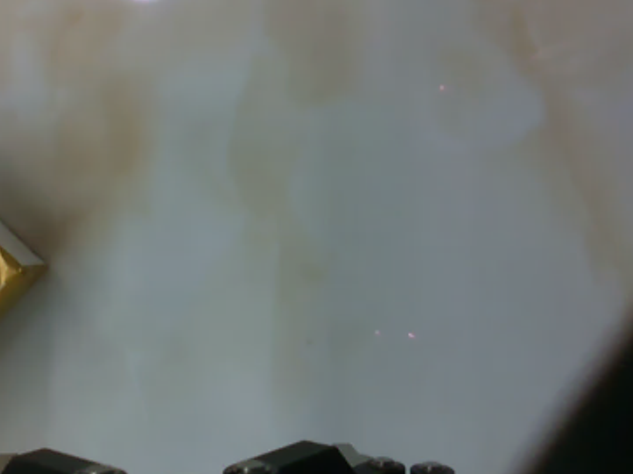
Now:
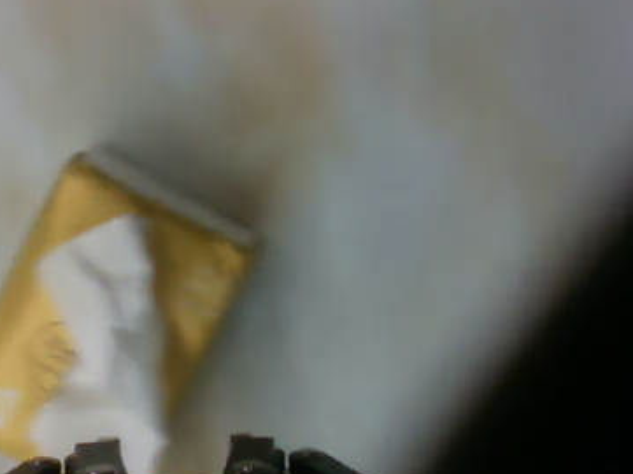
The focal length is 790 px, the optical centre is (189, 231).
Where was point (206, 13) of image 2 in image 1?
[54, 67]
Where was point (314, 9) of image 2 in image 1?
[145, 90]
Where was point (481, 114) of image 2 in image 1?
[261, 214]
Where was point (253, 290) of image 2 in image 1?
[32, 317]
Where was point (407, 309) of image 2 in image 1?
[163, 368]
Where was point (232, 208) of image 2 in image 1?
[33, 239]
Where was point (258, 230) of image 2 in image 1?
[48, 259]
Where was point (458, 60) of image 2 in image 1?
[252, 164]
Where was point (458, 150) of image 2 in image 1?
[236, 238]
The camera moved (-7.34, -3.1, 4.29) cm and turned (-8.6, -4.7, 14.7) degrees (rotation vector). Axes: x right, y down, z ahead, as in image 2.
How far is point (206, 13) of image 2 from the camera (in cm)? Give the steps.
Match in image 1: (54, 67)
Lens distortion: small
Corrected for the turn = (54, 67) rotated by (8.6, 4.7, -14.7) degrees = (62, -24)
Shift in x = 62 - 206 = -144 px
Pixels from centre = 62 - 189 = -127 px
Depth = (focal length * move right - pixels from centre * move ahead) / shift = (790 * (-7.34) - (-127) * 4.29) / (-144) = (-5798.6 - (-544.83)) / (-144) = -5253.77 / (-144) = 36.5 cm
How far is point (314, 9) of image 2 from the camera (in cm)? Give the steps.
Match in image 1: (145, 90)
Lens distortion: small
Corrected for the turn = (145, 90) rotated by (8.6, 4.7, -14.7) degrees = (158, -27)
Shift in x = 158 - 314 = -156 px
Pixels from centre = 158 - 189 = -31 px
Depth = (focal length * move right - pixels from centre * move ahead) / shift = (790 * (-7.34) - (-31) * 4.29) / (-156) = (-5798.6 - (-132.99)) / (-156) = -5665.61 / (-156) = 36.3 cm
